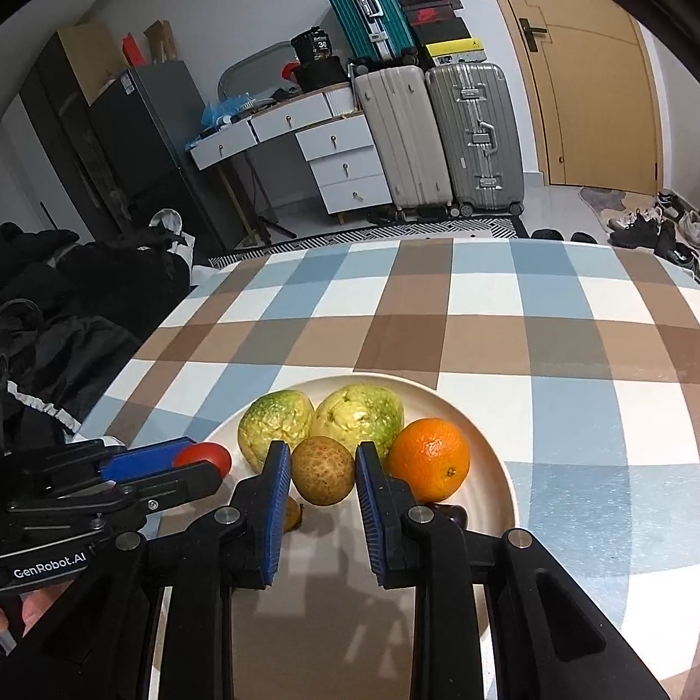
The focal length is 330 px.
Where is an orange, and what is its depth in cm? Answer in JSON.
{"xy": [430, 458], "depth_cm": 13.8}
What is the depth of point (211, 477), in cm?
15.5
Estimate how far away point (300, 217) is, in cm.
192.2
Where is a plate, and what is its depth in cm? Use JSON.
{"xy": [503, 501], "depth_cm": 12.4}
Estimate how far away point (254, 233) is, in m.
1.99
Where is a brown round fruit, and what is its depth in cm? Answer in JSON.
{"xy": [323, 470], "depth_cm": 11.9}
